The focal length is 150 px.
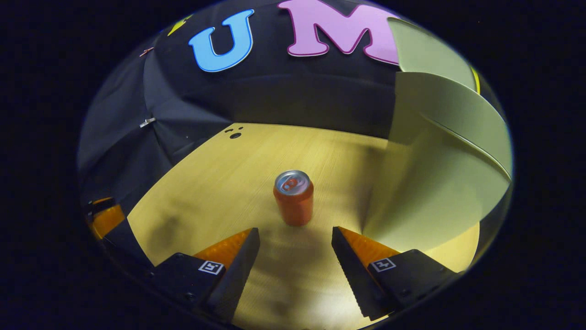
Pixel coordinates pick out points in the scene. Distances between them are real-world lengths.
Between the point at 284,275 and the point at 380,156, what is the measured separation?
0.428 metres

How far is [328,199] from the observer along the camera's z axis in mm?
306

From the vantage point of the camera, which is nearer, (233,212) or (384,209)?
(384,209)

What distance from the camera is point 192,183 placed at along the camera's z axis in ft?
1.328

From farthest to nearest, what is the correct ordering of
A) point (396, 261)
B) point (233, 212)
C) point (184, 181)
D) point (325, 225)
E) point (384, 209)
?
point (184, 181)
point (233, 212)
point (325, 225)
point (384, 209)
point (396, 261)

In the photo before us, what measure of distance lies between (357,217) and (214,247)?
257 mm

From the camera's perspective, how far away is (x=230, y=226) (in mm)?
275

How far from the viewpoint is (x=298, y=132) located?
0.554 metres

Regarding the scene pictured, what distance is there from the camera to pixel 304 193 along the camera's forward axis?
0.666 feet

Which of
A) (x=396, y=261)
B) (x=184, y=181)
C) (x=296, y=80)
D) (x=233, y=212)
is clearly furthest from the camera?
(x=184, y=181)

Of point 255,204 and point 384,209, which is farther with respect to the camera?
point 255,204

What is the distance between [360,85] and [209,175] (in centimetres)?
55.2

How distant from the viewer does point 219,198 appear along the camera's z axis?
1.126ft

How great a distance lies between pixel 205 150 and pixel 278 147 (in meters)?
0.346

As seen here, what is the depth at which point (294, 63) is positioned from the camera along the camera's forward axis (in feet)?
1.075

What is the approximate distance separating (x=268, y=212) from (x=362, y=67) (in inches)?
18.71

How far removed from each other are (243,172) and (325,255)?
324 millimetres

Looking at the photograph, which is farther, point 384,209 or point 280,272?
point 280,272

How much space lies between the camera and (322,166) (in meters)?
0.391

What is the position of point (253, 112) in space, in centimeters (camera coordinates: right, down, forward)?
(-16.8, -28.1, 58.4)

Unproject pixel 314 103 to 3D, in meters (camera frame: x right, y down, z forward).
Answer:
(0.074, -0.252, 0.451)

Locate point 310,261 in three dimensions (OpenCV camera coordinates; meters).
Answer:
(0.030, 0.176, 0.205)

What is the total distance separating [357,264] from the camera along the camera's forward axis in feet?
0.240
